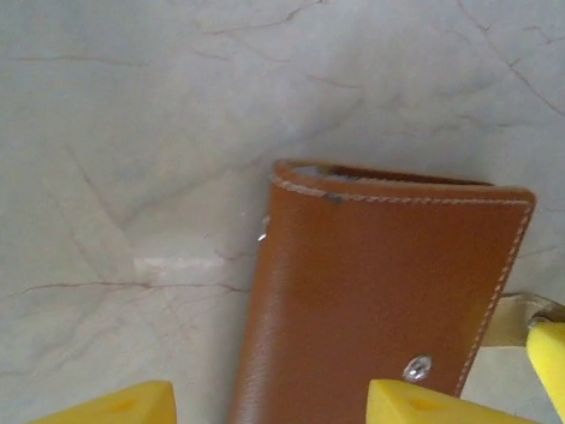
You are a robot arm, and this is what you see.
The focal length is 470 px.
**What distance separates the surface at (313, 377) from the camera (mm)?**
122

**Find the distance between the wallet at (372, 334) and the camera. I need it in mm.**
122

**How far apart are the surface at (3, 422) and the wallet at (372, 334) in real space, point to point (mm)?**
95

**What distance is the surface at (182, 388) from the camera at (mm)?**
130

